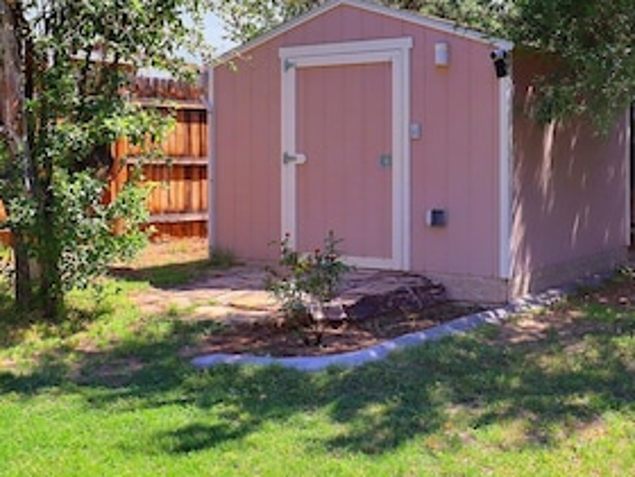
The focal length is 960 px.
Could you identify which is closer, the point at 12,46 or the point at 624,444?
the point at 624,444

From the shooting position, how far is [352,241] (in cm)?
846

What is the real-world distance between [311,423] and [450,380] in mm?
1054

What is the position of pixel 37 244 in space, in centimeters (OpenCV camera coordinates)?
(-191, 3, 665)

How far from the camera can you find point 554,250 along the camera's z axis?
826 centimetres

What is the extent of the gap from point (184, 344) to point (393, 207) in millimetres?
2606

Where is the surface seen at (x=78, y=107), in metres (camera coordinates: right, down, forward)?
(-1.68, -0.92, 6.79)

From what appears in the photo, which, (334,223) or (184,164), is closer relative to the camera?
(334,223)

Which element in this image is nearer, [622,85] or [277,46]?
[622,85]

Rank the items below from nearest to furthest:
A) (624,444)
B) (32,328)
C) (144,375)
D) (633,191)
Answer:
1. (624,444)
2. (144,375)
3. (32,328)
4. (633,191)

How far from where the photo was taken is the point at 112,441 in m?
4.38

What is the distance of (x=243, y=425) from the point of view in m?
4.60

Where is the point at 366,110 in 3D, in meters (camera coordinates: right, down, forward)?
(0.43, -1.12, 8.28)

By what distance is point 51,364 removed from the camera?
5841mm

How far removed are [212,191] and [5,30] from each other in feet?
11.0

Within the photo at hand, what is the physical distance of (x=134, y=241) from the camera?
22.1ft

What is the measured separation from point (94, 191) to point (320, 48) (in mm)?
2811

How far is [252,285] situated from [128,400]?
3.22 m

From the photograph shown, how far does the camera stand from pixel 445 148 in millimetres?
7798

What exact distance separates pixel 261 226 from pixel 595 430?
16.9 ft

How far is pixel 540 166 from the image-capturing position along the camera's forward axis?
7.97 metres

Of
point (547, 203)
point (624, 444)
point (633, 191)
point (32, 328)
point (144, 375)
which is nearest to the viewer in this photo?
point (624, 444)

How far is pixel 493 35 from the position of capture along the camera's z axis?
24.7ft
